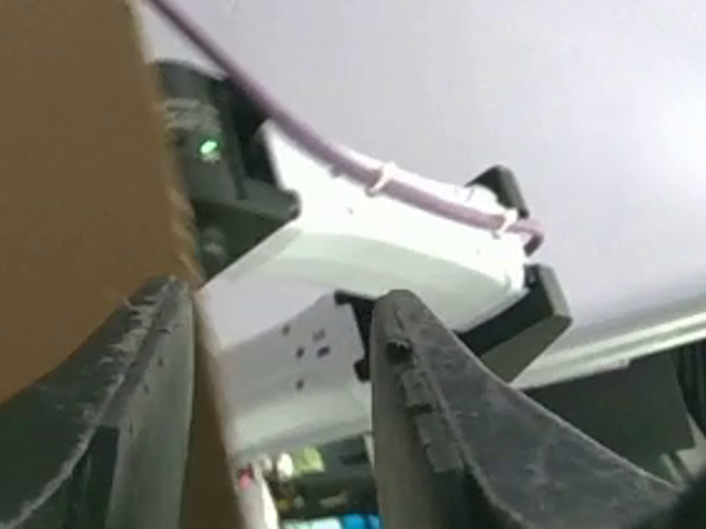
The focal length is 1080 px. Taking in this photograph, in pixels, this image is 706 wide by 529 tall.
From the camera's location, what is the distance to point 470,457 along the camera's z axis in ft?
0.28

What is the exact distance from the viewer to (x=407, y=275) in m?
0.51

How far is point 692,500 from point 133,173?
14.6 cm

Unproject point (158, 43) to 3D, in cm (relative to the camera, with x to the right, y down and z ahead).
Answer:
(-16.0, -18.0, 86.2)

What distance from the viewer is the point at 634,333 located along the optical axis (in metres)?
1.10

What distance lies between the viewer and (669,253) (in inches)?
42.29

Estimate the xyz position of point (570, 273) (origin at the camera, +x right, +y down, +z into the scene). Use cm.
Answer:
(20.8, 0.7, 106.1)

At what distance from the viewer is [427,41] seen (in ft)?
2.98

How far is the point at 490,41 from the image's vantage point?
0.92 metres

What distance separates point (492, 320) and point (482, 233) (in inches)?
1.90

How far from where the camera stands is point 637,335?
3.618 feet

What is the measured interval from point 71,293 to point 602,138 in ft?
2.86

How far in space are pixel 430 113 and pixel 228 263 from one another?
0.56m

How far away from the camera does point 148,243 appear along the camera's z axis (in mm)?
171

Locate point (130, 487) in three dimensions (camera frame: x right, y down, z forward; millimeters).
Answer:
(-19, 19, 94)

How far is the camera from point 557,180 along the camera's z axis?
3.301 feet
